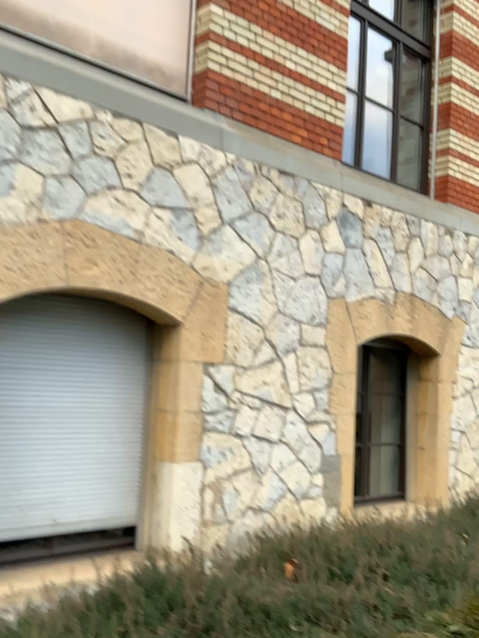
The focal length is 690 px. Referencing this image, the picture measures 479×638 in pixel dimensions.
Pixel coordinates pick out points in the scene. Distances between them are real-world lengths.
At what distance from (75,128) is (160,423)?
80.2 inches

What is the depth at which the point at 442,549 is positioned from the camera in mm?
3666

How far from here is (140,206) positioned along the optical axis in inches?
182

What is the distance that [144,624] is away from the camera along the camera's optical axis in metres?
2.88

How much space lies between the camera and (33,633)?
2.53 meters

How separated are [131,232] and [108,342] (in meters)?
0.81

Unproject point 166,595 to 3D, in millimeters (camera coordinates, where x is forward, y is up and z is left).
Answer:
(3068, -1235, 325)

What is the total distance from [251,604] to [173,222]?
270 cm

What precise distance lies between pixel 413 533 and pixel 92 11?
393cm

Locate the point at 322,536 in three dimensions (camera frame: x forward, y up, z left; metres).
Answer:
(4.06, -1.29, -0.49)

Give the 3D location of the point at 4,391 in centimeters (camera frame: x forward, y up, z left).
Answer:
(427, -44, 145)

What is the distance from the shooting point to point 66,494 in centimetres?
456

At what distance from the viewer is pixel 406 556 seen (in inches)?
141

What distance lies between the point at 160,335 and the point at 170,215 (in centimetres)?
85

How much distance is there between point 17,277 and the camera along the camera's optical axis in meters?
4.01

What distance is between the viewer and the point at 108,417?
15.8 feet

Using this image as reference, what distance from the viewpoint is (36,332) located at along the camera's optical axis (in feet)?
14.6
